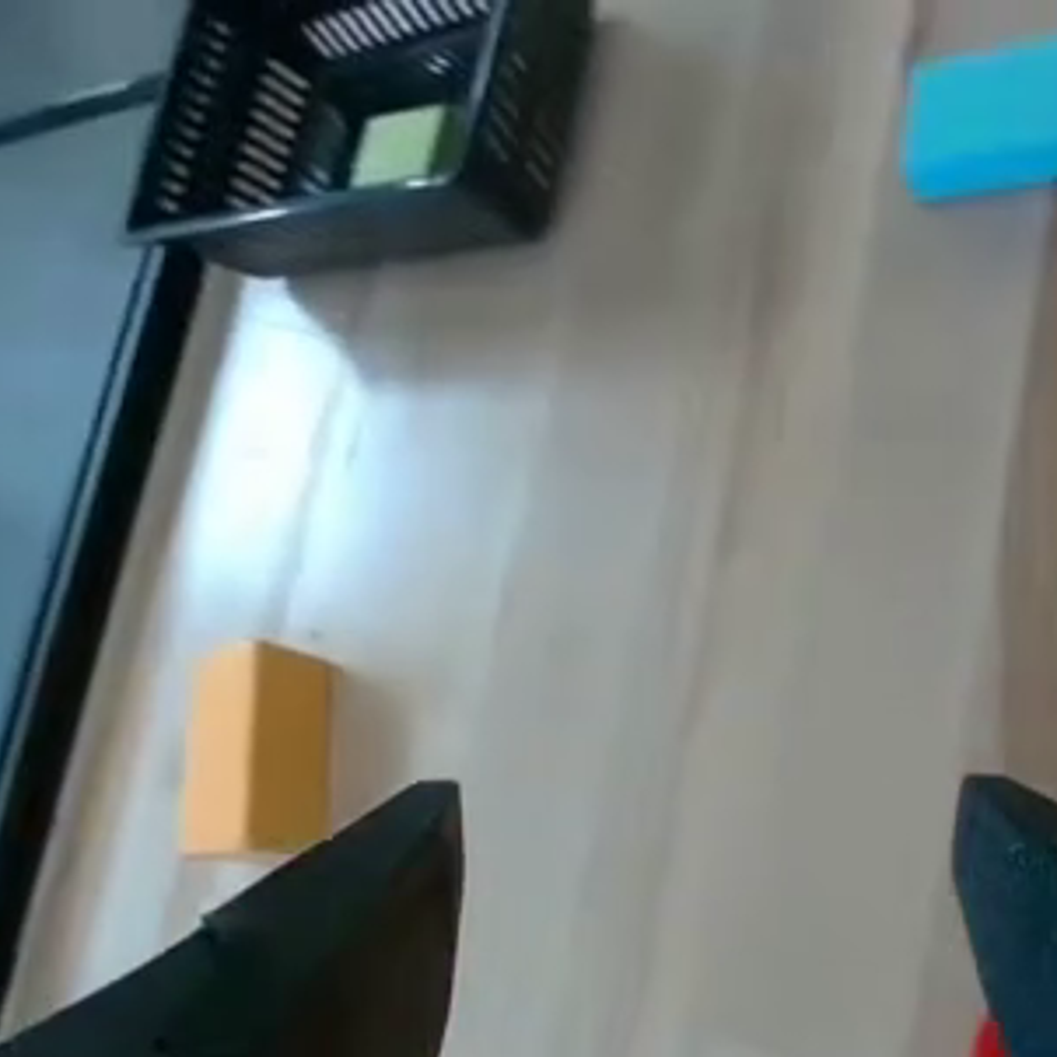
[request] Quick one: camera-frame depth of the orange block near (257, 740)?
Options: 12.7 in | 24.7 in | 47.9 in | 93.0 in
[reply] 12.7 in
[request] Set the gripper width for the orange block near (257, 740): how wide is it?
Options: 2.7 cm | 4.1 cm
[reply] 4.1 cm
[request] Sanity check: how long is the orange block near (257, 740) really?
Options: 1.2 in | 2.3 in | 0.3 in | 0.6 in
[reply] 2.3 in
